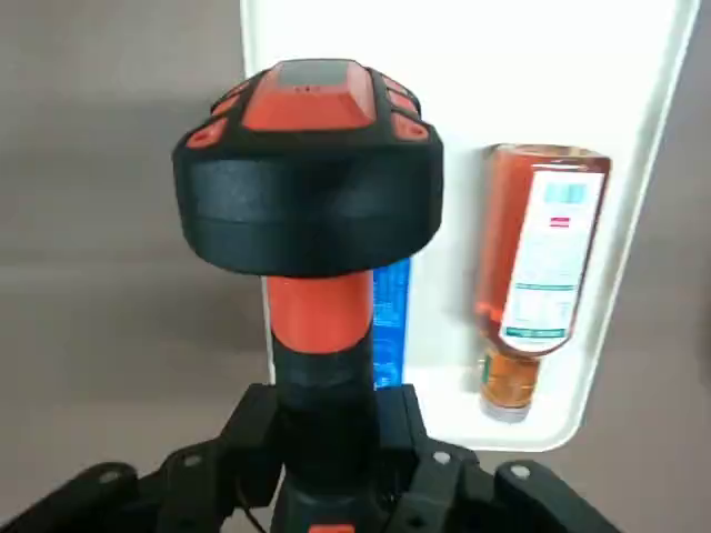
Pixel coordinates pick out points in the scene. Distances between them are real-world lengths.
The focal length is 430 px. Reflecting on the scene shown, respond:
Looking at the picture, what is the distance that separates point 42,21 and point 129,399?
29.9 cm

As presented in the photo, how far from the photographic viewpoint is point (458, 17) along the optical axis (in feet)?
0.85

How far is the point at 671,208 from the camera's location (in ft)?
0.99

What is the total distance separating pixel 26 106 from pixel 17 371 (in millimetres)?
235

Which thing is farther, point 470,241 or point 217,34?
point 470,241

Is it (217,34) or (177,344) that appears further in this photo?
(177,344)

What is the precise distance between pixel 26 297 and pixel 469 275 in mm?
359

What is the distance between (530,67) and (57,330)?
417 millimetres

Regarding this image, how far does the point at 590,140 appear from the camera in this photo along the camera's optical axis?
0.28 metres

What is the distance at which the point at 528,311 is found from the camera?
0.27 m

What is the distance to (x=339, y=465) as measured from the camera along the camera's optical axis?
0.373 ft

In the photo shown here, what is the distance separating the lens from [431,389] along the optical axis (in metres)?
0.37

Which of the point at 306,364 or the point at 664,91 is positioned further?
the point at 664,91

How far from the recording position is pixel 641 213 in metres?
0.30

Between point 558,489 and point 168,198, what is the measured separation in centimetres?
30.4

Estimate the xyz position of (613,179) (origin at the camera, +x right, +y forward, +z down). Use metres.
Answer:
(0.177, 0.295, -0.064)

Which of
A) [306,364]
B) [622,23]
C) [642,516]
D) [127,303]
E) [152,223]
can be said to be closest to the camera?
[306,364]

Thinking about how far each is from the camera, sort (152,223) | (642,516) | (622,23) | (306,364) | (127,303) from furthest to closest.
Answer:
(642,516)
(127,303)
(152,223)
(622,23)
(306,364)

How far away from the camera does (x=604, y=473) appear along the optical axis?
0.41 metres

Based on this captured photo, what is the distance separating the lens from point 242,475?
0.364 feet

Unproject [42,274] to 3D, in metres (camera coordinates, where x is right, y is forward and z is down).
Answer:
(-0.253, 0.341, 0.003)

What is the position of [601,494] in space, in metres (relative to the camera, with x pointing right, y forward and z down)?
(0.238, 0.417, 0.219)

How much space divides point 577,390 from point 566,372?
21 millimetres
